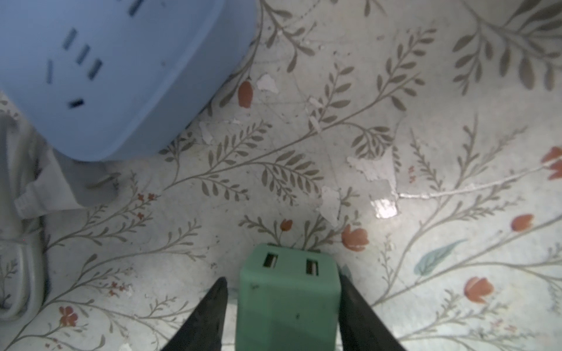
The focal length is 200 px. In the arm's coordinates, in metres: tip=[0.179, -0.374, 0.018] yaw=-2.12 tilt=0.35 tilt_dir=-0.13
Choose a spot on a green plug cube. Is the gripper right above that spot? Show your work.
Green plug cube: pixel (289, 291)
Where the gripper would land: (279, 289)
Error right in the image ~ 0.007 m
Error up in the image ~ 0.011 m
Image right, in the arm's axes = (cos(yaw), sin(yaw)) = (cos(-2.12), sin(-2.12)) = (-0.522, -0.853)
Image up, in the arm's axes = (-sin(yaw), cos(yaw)) = (0.853, -0.522)
Move = error right * image right + error up * image up = 0.007 * (-0.522, -0.853) + 0.011 * (0.853, -0.522) = (0.006, -0.012) m
Target = tip + move = (0.179, -0.374) + (0.006, -0.012) = (0.185, -0.386) m
Distance to move = sqrt(0.006**2 + (-0.012)**2) = 0.013 m
Lined up (within 0.02 m)? 0.013 < 0.02, so yes
